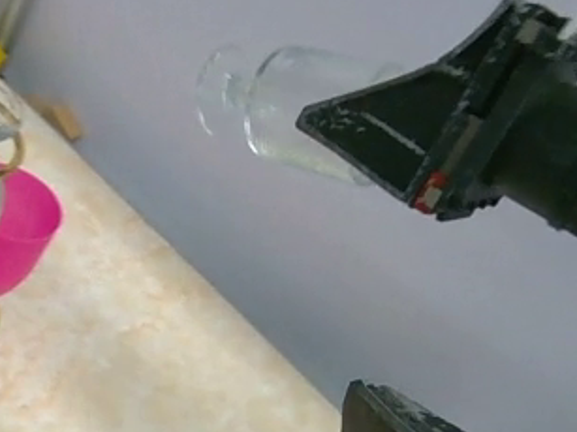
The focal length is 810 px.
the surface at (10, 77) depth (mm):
1072
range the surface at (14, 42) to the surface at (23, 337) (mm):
501
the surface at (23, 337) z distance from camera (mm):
706
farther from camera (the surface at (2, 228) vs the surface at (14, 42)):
surface at (14, 42)
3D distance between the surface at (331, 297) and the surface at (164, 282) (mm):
194
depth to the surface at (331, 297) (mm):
945
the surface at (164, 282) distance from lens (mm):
881
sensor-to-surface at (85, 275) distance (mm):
814
